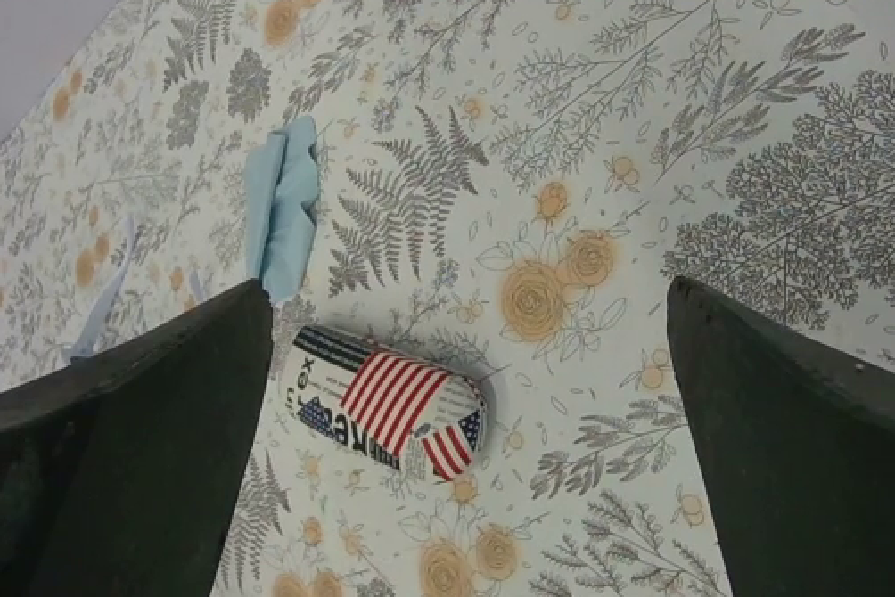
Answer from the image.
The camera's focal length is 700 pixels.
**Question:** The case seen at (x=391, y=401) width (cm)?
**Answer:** ~6.1 centimetres

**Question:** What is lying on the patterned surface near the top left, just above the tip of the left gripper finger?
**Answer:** It is a folded or crumpled piece of light blue material, like cloth or paper.

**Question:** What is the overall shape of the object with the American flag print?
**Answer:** Rounded and elongated, roughly cylindrical

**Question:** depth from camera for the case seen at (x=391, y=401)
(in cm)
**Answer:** ~39.2 centimetres

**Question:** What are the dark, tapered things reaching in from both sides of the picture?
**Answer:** The gripper's fingers

